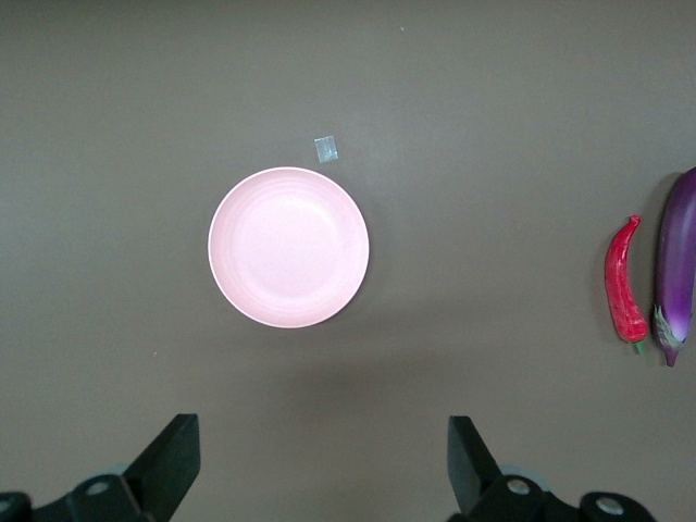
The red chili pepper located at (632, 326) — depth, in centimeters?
It's about 52.8 centimeters away.
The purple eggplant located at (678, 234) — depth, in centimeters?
It's about 50.2 centimeters away.
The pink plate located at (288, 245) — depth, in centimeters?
It's about 53.1 centimeters away.
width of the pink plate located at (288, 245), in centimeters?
19.4 centimeters, roughly.
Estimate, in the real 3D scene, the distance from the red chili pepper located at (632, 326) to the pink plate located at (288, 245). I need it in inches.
That's roughly 17.6 inches.
